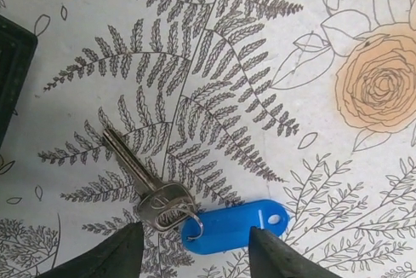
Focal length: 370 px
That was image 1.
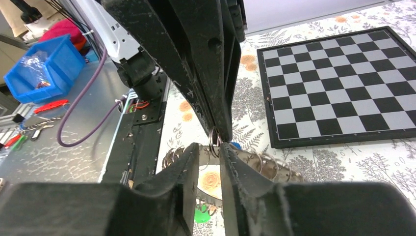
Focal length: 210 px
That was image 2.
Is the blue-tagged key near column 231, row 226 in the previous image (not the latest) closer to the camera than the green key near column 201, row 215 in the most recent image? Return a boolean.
true
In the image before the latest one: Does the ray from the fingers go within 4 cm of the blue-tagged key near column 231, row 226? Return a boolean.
true
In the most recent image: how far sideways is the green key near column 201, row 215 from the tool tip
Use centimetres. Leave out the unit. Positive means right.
-1.4
